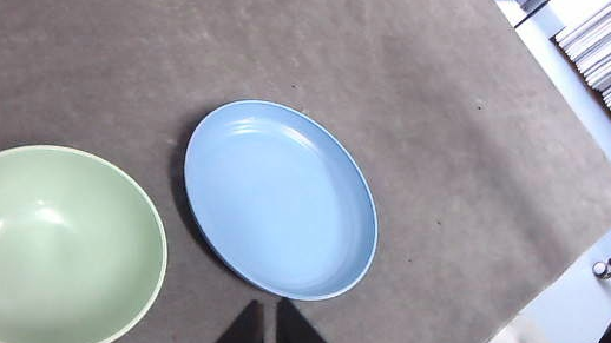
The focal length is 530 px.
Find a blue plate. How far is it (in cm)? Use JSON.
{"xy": [281, 198], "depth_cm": 49.9}
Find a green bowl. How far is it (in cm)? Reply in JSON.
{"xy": [47, 248], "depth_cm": 37.3}
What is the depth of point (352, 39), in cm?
70.7
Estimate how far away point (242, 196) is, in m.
0.479
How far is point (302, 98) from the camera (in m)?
0.598
